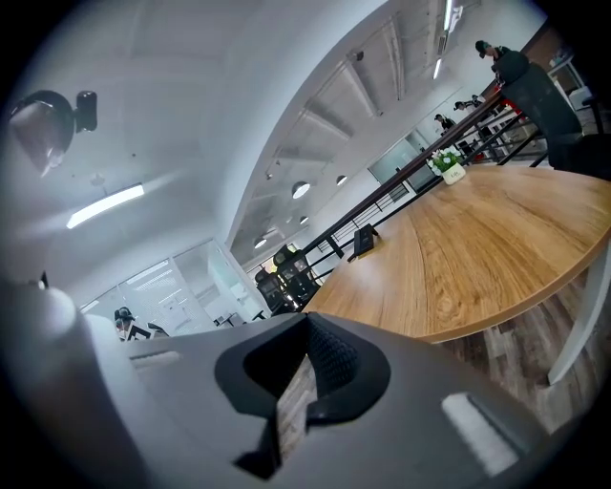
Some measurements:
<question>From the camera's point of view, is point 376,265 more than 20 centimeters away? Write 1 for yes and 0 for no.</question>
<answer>1</answer>
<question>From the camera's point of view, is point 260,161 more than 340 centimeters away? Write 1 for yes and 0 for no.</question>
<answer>0</answer>
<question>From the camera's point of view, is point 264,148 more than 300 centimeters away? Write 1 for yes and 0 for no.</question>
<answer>0</answer>
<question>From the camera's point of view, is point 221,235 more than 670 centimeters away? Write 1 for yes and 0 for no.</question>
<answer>0</answer>
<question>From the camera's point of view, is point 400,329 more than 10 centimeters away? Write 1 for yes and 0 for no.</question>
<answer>1</answer>
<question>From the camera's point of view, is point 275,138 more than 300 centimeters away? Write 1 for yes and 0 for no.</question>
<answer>0</answer>
